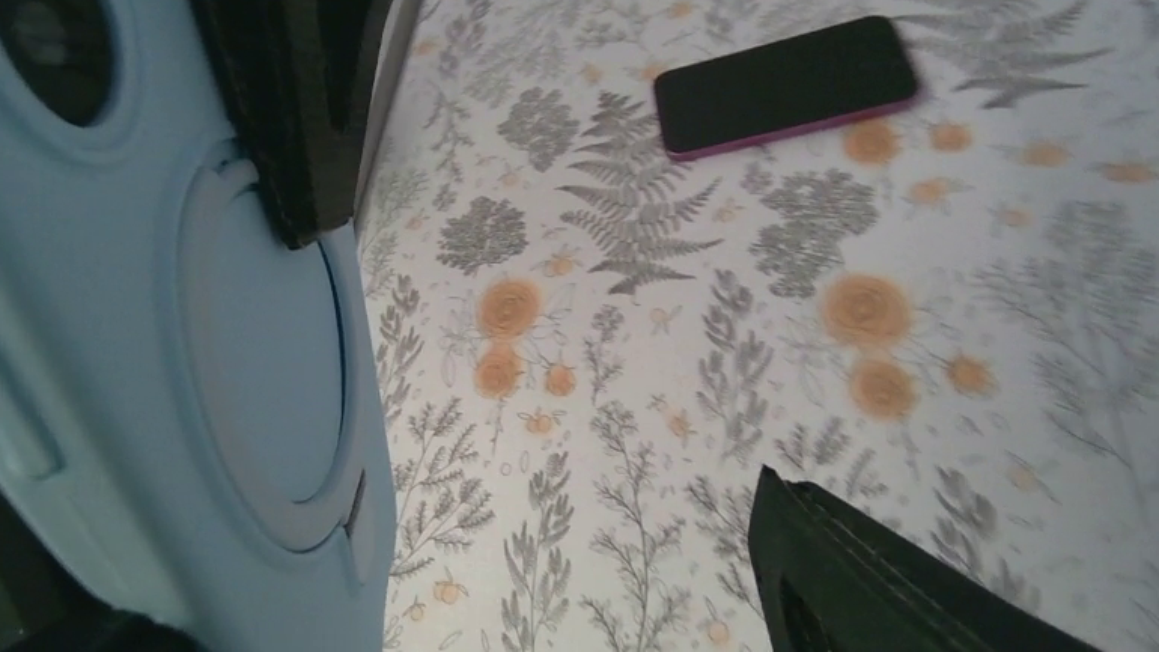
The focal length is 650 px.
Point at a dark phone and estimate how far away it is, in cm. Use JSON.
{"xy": [824, 79], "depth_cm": 38.2}
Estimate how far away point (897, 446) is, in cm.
29.8
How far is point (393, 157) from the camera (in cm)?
48.1
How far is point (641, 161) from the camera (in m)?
0.409
